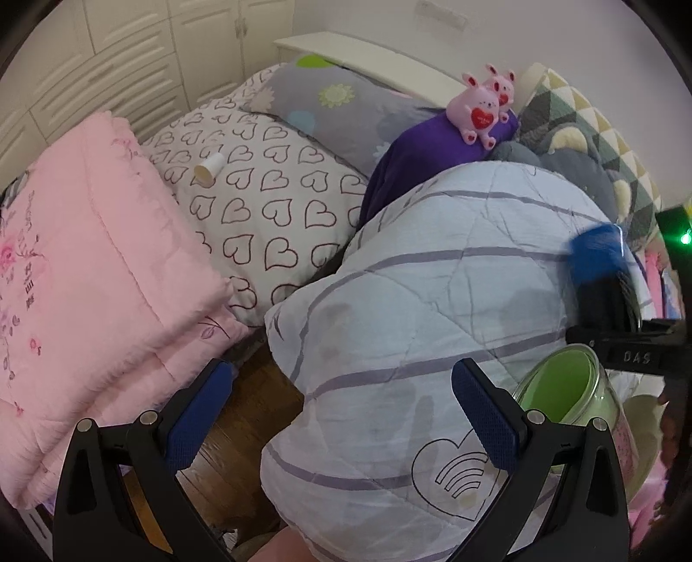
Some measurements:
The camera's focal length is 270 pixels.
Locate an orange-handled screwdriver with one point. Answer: I can't spot any orange-handled screwdriver.
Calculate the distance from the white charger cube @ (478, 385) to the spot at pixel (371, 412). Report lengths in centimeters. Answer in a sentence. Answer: This photo doesn't show any white charger cube.
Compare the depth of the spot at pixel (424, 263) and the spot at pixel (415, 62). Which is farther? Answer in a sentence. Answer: It would be the spot at pixel (415, 62).
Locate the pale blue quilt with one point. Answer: (424, 303)
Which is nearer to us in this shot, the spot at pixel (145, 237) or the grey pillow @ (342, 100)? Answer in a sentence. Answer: The spot at pixel (145, 237) is nearer the lens.
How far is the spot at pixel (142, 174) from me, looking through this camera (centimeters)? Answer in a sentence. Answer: I'd estimate 42.2 cm.
